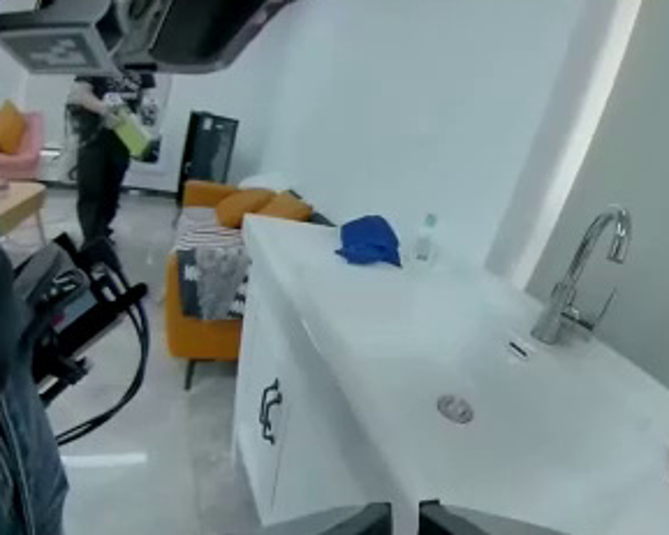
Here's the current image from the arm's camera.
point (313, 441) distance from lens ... 44.2 centimeters
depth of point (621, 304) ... 59.9 centimeters
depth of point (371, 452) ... 23.0 centimeters
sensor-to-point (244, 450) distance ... 87.6 centimeters
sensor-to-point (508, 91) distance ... 78.3 centimeters
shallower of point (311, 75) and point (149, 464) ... Point (149, 464)
